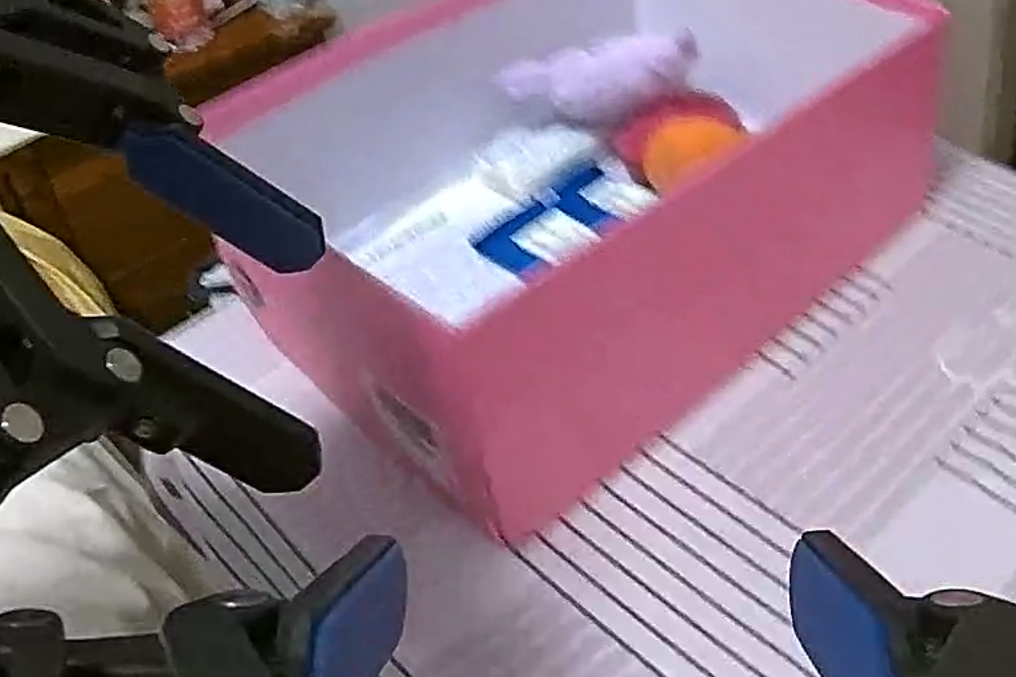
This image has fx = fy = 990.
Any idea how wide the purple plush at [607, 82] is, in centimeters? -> 4.2 cm
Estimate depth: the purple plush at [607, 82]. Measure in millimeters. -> 480 mm
